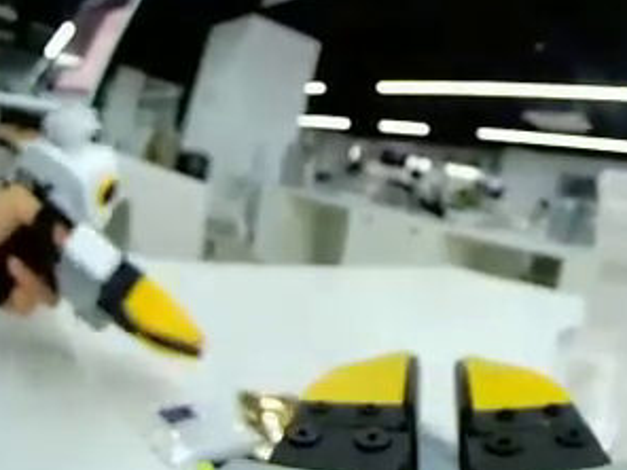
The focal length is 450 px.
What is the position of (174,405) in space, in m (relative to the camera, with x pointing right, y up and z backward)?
(-0.098, -0.113, -0.277)

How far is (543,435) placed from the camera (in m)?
0.07

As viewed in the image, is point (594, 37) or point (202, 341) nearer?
point (202, 341)

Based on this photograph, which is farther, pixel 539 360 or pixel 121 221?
pixel 121 221

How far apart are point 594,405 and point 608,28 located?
3968 mm

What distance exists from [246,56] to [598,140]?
3747 mm

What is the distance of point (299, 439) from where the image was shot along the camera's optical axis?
0.07m

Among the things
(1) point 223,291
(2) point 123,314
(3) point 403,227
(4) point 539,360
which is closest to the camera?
(2) point 123,314

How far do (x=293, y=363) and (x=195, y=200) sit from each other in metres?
1.86

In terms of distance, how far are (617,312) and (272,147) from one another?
15.081ft

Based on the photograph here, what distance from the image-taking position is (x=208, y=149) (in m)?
4.55

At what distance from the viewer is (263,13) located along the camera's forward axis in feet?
14.82

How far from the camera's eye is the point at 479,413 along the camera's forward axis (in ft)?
0.27

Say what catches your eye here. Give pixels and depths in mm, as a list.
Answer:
- small sachet [174, 420]: 259 mm

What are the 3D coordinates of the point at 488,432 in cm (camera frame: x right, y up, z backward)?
(3.1, -4.0, -7.7)

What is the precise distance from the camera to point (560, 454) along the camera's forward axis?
66mm

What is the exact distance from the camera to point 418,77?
14.694 ft

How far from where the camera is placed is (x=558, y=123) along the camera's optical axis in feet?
12.85
